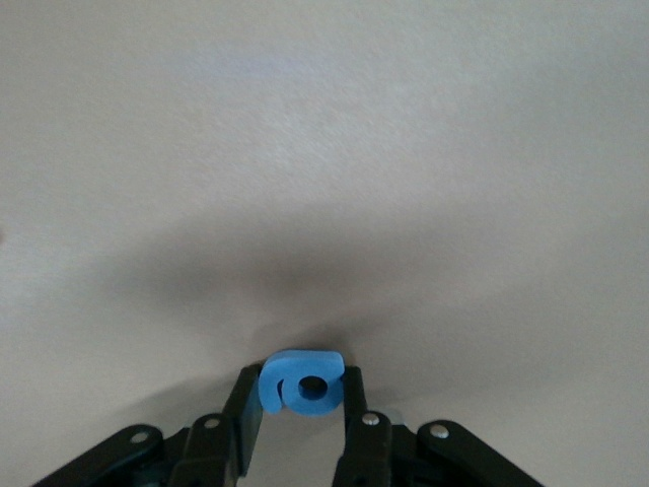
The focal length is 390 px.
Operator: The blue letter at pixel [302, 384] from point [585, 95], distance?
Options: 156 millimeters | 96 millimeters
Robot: 156 millimeters
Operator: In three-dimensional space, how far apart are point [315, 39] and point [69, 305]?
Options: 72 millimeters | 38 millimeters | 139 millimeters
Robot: 139 millimeters
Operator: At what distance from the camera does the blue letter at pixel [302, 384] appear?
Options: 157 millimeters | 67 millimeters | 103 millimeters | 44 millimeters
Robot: 157 millimeters
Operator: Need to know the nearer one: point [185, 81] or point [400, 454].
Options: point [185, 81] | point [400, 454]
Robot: point [400, 454]
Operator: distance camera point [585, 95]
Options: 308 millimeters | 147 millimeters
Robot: 147 millimeters
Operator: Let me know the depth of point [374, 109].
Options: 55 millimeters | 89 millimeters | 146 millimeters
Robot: 146 millimeters
